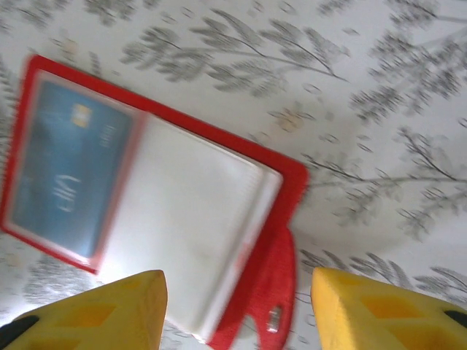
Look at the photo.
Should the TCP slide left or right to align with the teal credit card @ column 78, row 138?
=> left
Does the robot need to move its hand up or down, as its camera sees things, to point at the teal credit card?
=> up
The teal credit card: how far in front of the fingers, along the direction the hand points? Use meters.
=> about 0.075 m
